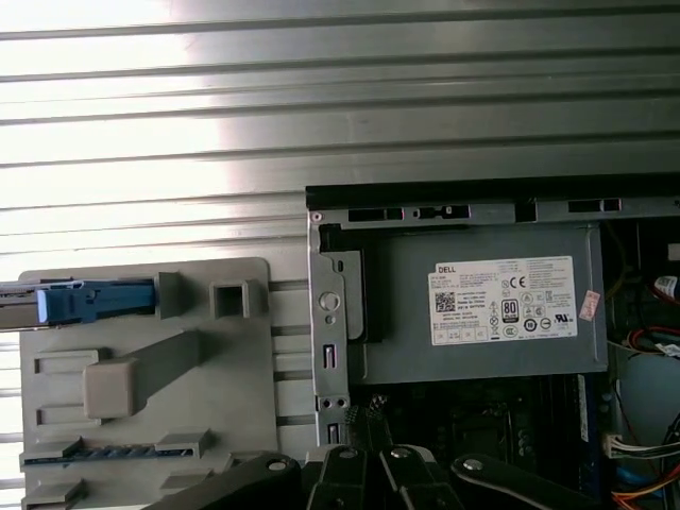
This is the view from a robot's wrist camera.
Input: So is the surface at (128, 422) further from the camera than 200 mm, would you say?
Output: Yes
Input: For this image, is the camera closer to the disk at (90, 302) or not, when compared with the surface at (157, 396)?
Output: Yes
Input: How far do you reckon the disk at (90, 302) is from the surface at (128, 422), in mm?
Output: Best guess: 168 mm.
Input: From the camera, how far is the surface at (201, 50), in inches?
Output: About 14.8 in from the camera.
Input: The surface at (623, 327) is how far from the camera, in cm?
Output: That's 35.3 cm.
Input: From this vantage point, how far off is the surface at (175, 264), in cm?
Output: Depth: 36.7 cm.
